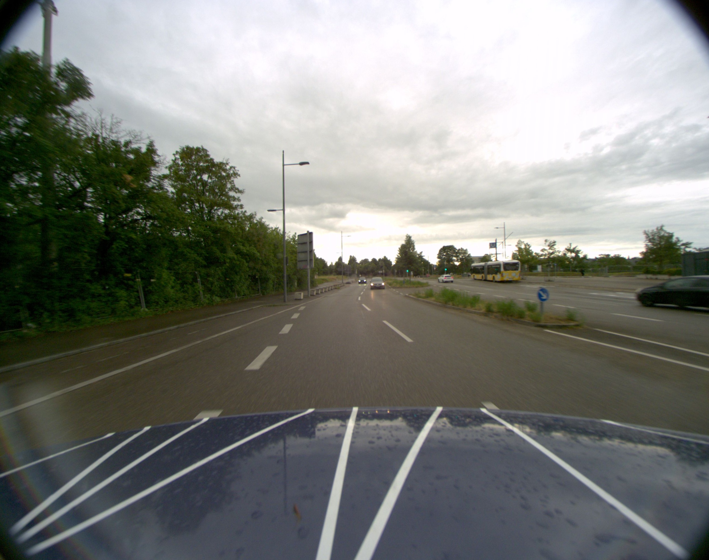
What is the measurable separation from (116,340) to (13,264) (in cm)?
342

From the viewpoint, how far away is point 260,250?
60.4ft

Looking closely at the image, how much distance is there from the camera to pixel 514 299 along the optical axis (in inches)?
653

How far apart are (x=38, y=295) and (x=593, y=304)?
75.3 ft

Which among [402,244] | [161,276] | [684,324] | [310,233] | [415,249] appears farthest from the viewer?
[402,244]

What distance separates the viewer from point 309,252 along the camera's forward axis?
69.3 ft

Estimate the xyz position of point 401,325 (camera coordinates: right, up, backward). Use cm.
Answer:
(154, -146, -851)

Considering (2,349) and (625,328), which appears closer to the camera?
(2,349)

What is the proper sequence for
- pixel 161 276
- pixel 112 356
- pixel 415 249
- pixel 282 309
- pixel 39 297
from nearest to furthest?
1. pixel 112 356
2. pixel 39 297
3. pixel 161 276
4. pixel 282 309
5. pixel 415 249

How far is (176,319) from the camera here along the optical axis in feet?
33.6

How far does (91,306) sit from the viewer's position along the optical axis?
870cm

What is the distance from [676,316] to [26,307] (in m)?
21.7

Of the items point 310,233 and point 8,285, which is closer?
point 8,285

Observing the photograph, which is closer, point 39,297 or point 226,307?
point 39,297

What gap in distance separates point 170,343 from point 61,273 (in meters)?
4.73

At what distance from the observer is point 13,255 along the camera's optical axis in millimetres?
6258

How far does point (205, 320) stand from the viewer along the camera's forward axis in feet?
32.2

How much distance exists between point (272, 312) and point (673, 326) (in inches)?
590

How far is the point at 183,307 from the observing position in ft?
40.6

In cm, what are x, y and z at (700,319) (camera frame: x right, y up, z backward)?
(1282, -136, -926)

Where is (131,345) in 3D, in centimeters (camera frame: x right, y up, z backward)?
(-596, -167, -662)

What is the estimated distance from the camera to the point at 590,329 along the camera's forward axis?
23.5 ft

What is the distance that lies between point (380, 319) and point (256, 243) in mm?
12603
